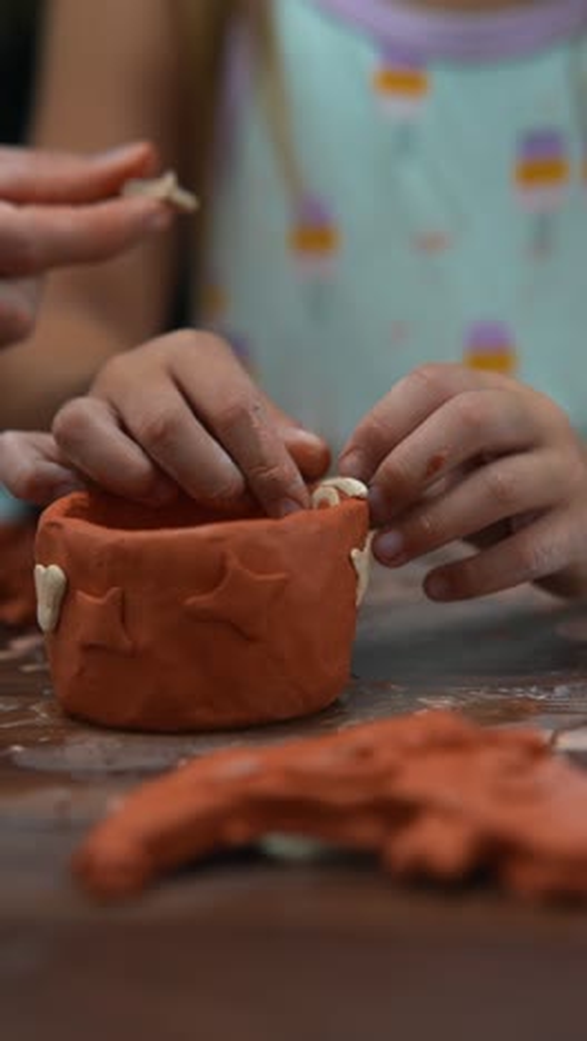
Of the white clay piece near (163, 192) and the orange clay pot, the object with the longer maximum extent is the orange clay pot.
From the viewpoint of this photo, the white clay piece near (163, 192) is 63 centimeters away.
